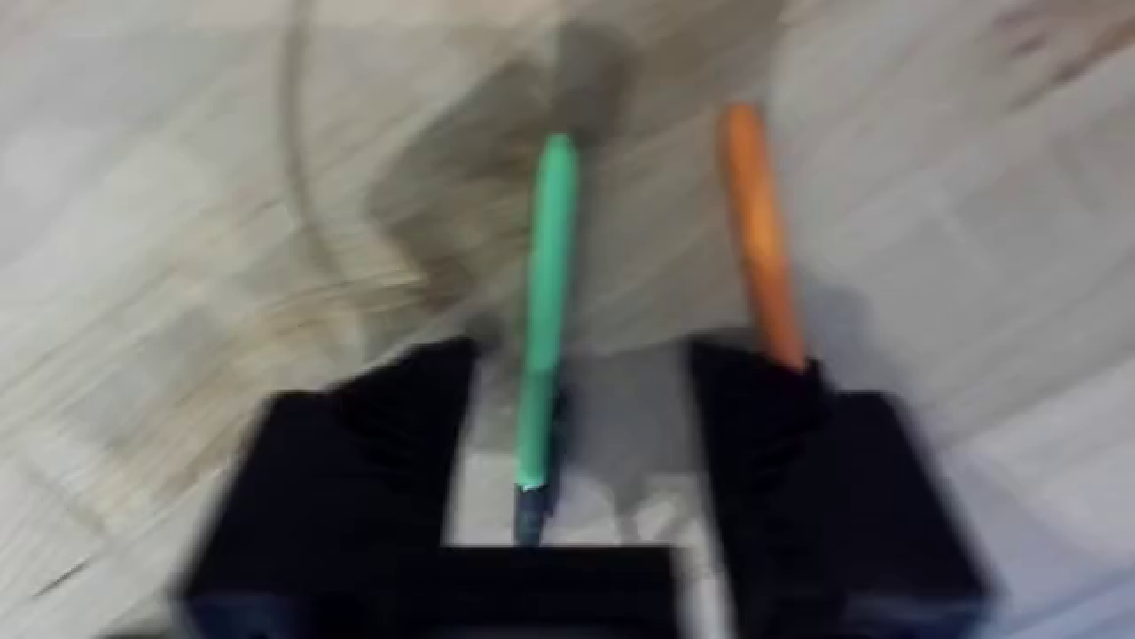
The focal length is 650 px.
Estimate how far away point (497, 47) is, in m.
0.173
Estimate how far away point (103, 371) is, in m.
0.212
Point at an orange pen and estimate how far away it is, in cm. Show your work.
Position in the image: (756, 224)
Opposite edges: (736, 243), (783, 234)
Size in pixels = √((783 − 736)² + (243 − 234)²) = 48 px
Physical size ≈ 1.3 cm
Distance = focal length × physical size ÷ size in pixels = 650 × 1.3 ÷ 48 = 17.6 cm
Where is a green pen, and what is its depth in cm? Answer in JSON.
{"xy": [543, 291], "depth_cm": 18.9}
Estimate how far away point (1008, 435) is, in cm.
21.2
